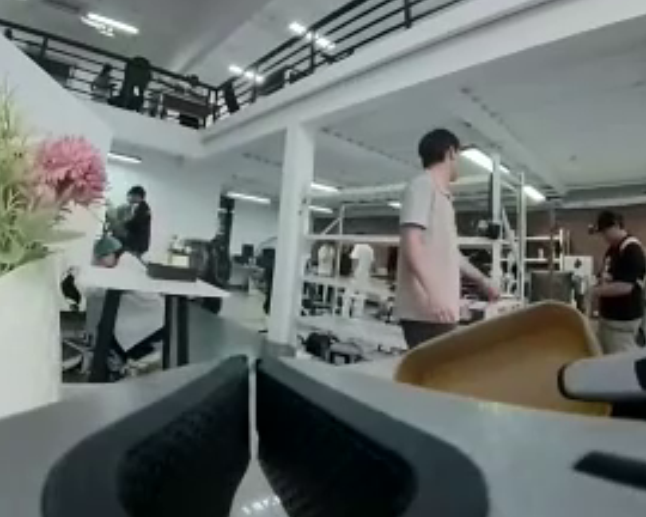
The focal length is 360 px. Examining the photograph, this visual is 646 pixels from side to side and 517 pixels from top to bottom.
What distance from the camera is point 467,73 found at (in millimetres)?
2400

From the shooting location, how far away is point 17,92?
2.261 meters

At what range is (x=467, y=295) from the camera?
2419 millimetres

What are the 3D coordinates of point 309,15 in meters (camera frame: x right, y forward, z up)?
(-0.085, 5.878, 4.551)

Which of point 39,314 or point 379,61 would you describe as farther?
point 379,61

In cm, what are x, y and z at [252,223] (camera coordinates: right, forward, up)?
(-132.4, 674.6, 64.2)

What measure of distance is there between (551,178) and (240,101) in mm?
5118

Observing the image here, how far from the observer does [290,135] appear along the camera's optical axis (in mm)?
3660

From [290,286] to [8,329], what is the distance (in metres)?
3.313

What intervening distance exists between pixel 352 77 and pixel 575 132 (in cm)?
305.9

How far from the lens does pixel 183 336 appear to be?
5.447ft

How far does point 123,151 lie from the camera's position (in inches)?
182.98

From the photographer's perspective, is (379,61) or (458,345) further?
(379,61)

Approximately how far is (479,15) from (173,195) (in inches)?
189.61

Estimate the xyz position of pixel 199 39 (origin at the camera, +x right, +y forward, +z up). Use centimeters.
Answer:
(-227.8, 583.3, 421.9)

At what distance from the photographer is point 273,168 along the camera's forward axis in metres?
5.985

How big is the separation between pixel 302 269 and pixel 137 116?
320.7 centimetres

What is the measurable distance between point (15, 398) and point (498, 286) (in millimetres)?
2406

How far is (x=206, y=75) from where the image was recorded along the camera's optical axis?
774.6 centimetres

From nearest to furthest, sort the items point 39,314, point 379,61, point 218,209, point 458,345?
1. point 39,314
2. point 458,345
3. point 379,61
4. point 218,209

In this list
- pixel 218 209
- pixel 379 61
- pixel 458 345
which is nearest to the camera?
pixel 458 345

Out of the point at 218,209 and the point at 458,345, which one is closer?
the point at 458,345

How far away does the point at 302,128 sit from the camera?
359.6cm
